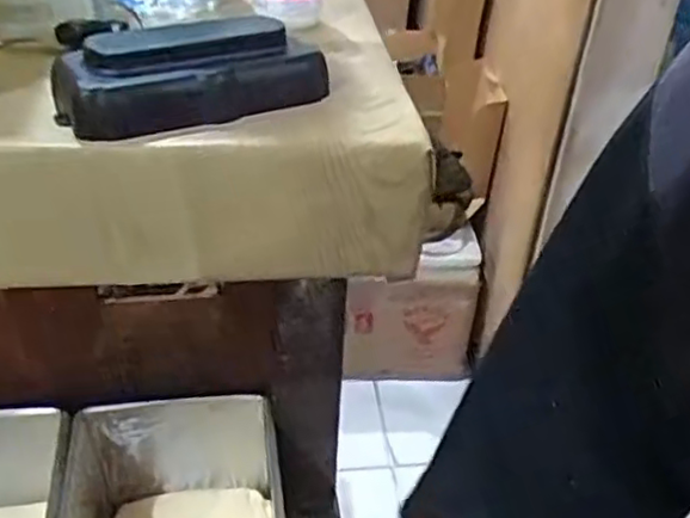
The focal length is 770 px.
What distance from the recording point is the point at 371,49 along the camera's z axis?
0.41 metres

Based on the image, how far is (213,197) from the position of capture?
0.33 m

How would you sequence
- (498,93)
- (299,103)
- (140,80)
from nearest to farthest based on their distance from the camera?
(140,80), (299,103), (498,93)

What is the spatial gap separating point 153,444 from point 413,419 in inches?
47.28

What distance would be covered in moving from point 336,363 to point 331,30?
26.0 centimetres

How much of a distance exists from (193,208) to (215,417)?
357 millimetres

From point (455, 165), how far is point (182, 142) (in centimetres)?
144.0

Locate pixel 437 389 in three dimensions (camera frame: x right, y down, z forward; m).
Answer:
(0.229, 0.322, 1.853)

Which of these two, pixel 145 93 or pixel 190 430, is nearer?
pixel 145 93

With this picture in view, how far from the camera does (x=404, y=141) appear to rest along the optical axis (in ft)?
1.06

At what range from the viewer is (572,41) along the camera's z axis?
62.91 inches

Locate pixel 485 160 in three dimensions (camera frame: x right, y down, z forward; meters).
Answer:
(0.310, -0.208, 1.709)

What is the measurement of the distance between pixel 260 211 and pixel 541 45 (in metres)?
1.40

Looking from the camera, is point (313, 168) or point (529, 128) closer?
point (313, 168)

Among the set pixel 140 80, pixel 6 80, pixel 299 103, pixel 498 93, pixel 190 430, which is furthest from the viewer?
pixel 498 93

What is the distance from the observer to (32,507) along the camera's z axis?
651mm

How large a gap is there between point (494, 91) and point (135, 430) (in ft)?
3.94

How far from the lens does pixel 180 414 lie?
639 mm

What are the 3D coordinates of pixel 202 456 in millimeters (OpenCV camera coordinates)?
(-123, 172, 664)

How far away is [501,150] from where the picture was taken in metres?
1.69

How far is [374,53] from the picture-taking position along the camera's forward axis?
41.0cm

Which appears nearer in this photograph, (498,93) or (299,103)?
(299,103)

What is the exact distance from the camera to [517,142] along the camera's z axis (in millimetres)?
1683
